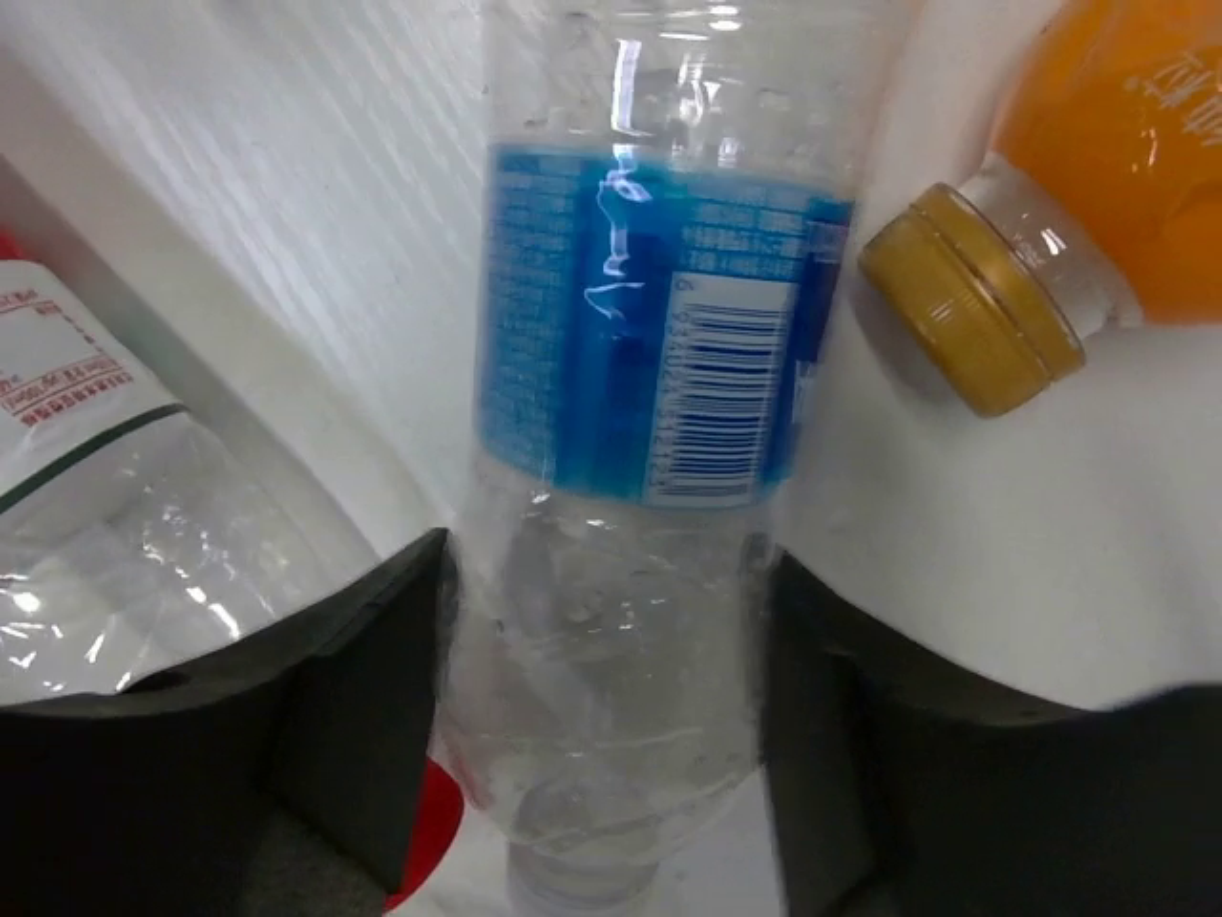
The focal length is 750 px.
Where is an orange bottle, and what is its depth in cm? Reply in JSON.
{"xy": [1083, 230], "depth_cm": 11.1}
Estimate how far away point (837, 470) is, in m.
0.164
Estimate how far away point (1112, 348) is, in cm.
15.5
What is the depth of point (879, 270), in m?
0.129
